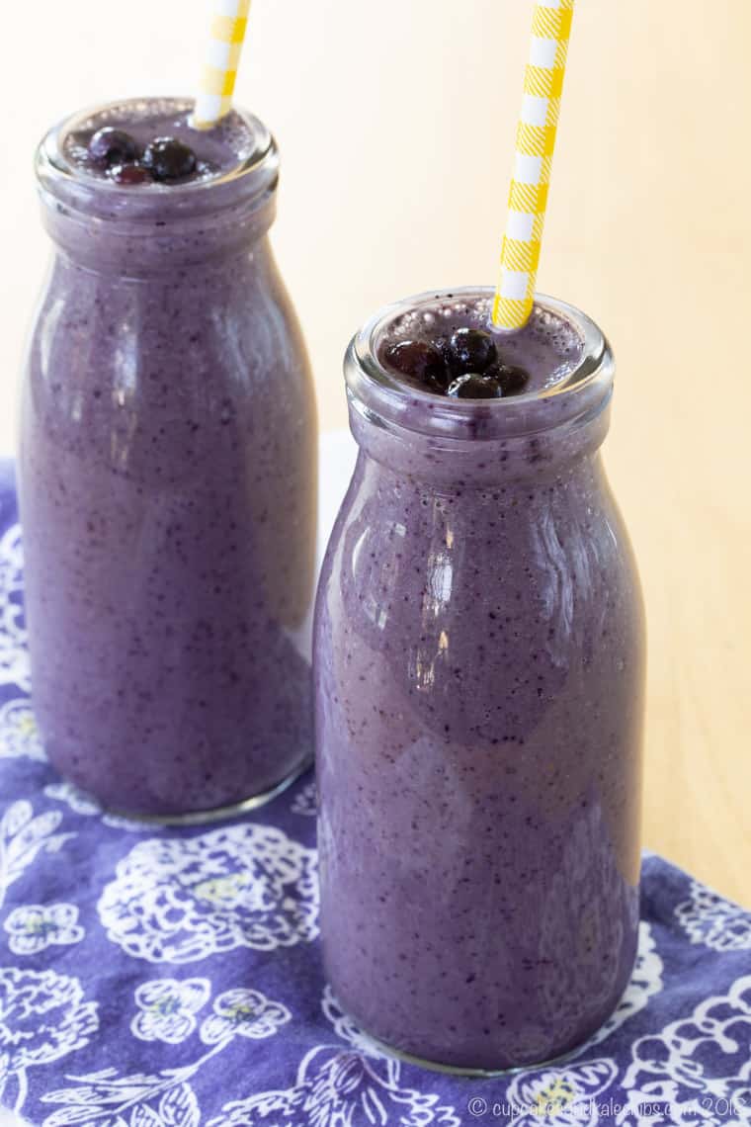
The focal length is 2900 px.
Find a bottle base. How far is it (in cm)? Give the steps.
Position in the image: (464, 1069)
Edges: (363, 1041), (574, 1055)
Size in pixels = √((574 - 363)² + (1055 - 1041)²) = 211 px
True size ≈ 4.2 cm
Depth = focal length × true size / size in pixels = 2900 × 4.2 / 211 = 57.7 cm
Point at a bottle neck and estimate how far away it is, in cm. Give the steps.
Position in the image: (479, 424)
Edges: (349, 408), (608, 408)
Size in pixels = 608 - 349 = 259 px
True size ≈ 4.6 cm
Depth = focal length × true size / size in pixels = 2900 × 4.6 / 259 = 51.5 cm
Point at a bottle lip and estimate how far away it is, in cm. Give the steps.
Position in the image: (468, 412)
Edges: (345, 379), (611, 381)
Size in pixels = √((611 - 345)² + (381 - 379)²) = 266 px
True size ≈ 4.7 cm
Depth = focal length × true size / size in pixels = 2900 × 4.7 / 266 = 51.2 cm
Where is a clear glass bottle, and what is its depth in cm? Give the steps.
Position in the image: (477, 718)
Edges: (477, 296), (477, 1068)
Size in pixels = 1068 - 296 = 772 px
True size ≈ 14.2 cm
Depth = focal length × true size / size in pixels = 2900 × 14.2 / 772 = 53.3 cm
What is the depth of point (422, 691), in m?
0.525
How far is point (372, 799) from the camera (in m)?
0.545
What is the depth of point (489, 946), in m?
0.549
